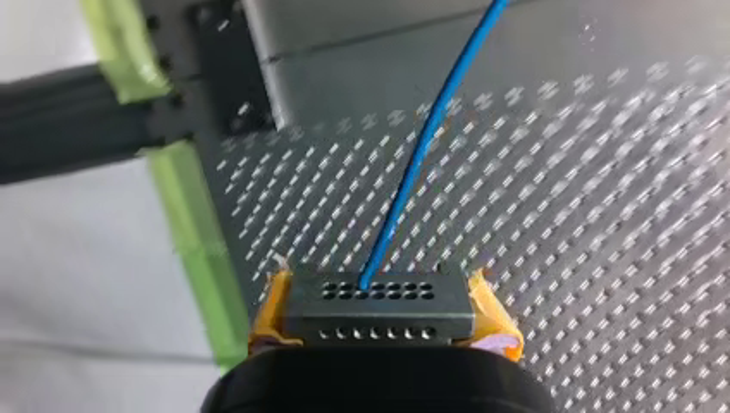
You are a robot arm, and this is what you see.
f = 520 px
1. Straight-line distance, point column 136, row 234 to point column 266, row 231? In inches, please. A rough figure will do.
around 5 inches
2. Report the depth value at the dark grey connector near column 379, row 312. In inches, please. A rough figure will do.
around 4 inches
3. Depth check: which is nearer the camera, point column 565, row 28 or point column 603, row 362?
point column 565, row 28
